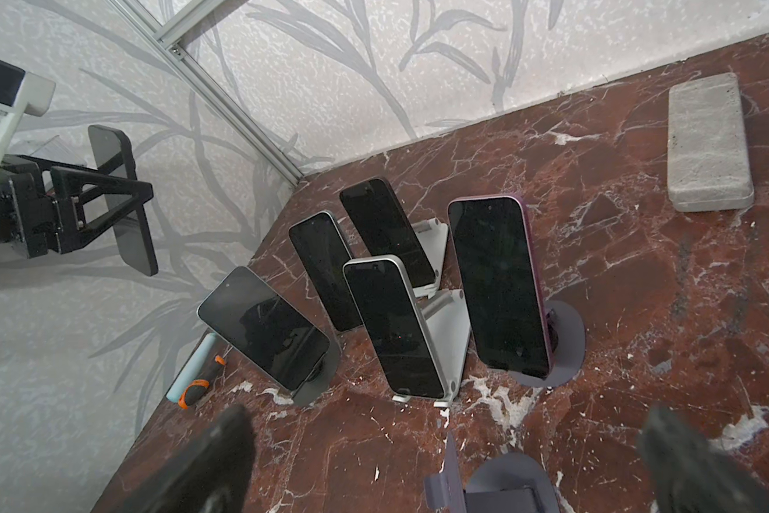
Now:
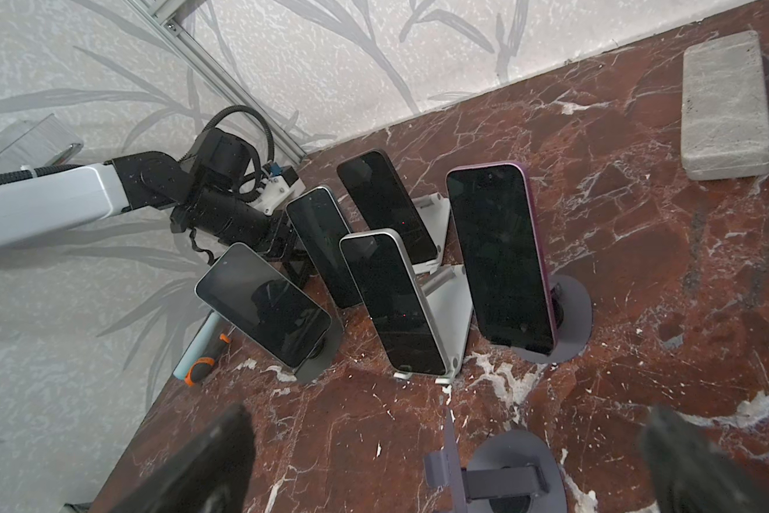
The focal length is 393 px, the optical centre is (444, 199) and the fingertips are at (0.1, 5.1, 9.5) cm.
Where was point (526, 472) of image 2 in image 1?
[523, 494]
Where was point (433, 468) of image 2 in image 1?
[433, 490]
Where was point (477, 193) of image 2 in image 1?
[477, 222]
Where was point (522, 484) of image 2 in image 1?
[519, 507]
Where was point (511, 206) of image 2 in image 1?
[510, 235]
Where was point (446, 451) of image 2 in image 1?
[446, 473]
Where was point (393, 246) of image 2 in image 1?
[395, 271]
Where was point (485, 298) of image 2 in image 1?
[483, 322]
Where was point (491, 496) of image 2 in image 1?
out of view
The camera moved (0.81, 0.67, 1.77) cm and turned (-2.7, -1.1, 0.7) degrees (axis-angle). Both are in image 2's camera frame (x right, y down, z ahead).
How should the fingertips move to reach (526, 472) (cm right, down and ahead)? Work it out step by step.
In image 1: (523, 494)
Lens distortion: small
With the camera's turn undone = (523, 494) rotated by (2.7, 1.1, -0.7) degrees = (532, 466)
Parallax in x = 532 - 526 = 6 px, too small to triangulate
Estimated depth ≈ 28.8 cm
Right of the camera ≈ 6.1 cm
Down from the camera ≈ 18.7 cm
Offset = (right, down, depth) - fingertips = (6.1, 18.7, 28.8) - (0.1, 5.1, 9.5) = (6.0, 13.6, 19.3) cm
Would closing now pinch that exact spot? no
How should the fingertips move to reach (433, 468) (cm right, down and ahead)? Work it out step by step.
In image 1: (433, 490)
Lens distortion: small
With the camera's turn undone = (433, 490) rotated by (2.7, 1.1, -0.7) degrees = (444, 462)
Parallax in x = 444 - 433 = 11 px
Pixels from centre = 444 - 444 = 0 px
Depth = (focal length × move right - pixels from centre × move ahead) / parallax = (393 × 0.81 - 0 × 1.77) / 11 = (318.33 - 0) / 11 = 318.33 / 11 = 28.9 cm
Right of the camera ≈ -0.7 cm
Down from the camera ≈ 18.5 cm
Offset = (right, down, depth) - fingertips = (-0.7, 18.5, 28.9) - (0.1, 5.1, 9.5) = (-0.8, 13.4, 19.4) cm
Would closing now pinch that exact spot? no
